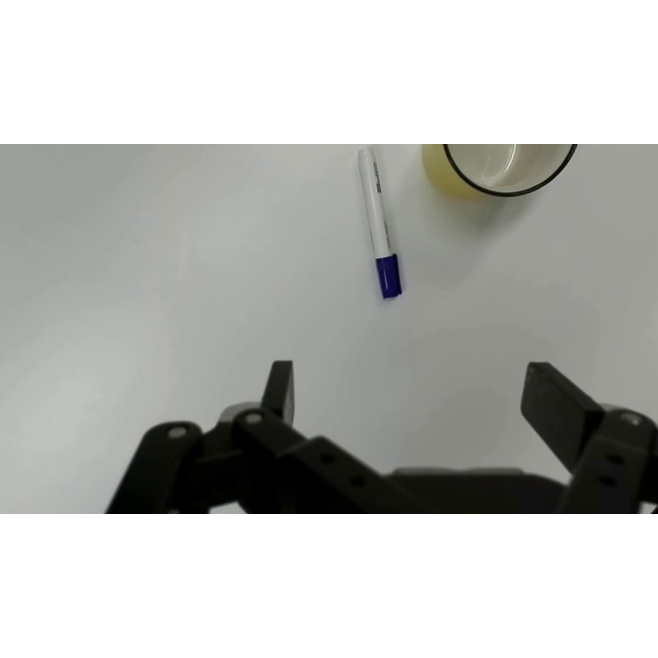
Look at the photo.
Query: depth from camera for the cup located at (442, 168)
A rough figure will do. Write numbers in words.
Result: Thirty-three centimetres.
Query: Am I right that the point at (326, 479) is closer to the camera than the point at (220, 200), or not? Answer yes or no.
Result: Yes.
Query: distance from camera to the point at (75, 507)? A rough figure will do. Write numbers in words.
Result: Forty-five centimetres.
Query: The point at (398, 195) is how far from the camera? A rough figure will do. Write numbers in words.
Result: Thirty-nine centimetres.
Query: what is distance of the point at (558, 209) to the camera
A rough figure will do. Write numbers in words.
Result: Thirty-nine centimetres.
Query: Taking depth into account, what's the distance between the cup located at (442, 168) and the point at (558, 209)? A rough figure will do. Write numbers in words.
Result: Thirteen centimetres.
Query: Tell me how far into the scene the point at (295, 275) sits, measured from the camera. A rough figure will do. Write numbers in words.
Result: Forty centimetres.
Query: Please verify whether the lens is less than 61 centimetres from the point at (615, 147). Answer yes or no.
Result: Yes.
